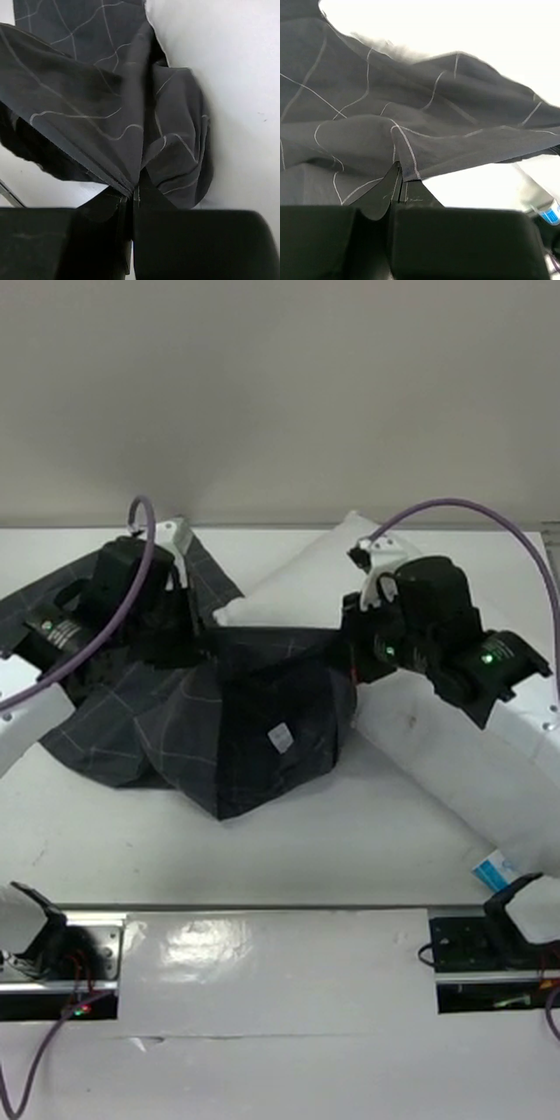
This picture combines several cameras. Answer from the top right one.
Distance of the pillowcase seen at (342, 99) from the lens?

13.6 inches

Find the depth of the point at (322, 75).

13.0 inches

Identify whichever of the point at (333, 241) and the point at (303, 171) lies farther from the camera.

The point at (303, 171)

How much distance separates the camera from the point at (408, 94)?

13.2 inches

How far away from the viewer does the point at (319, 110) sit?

13.3 inches

